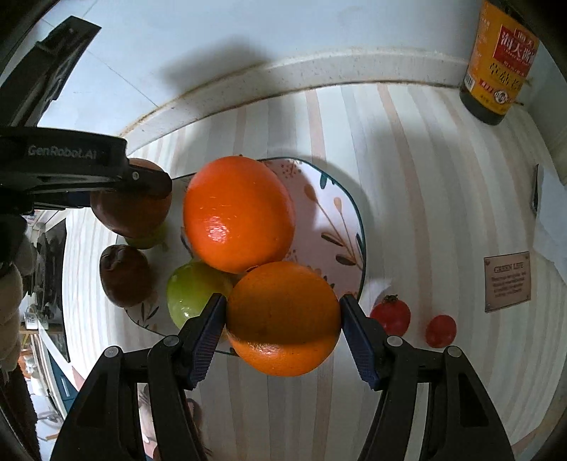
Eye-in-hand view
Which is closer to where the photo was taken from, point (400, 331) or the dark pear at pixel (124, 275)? point (400, 331)
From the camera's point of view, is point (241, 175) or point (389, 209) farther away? point (389, 209)
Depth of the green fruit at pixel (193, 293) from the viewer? around 13.7 centimeters
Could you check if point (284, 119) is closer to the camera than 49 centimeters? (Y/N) Y
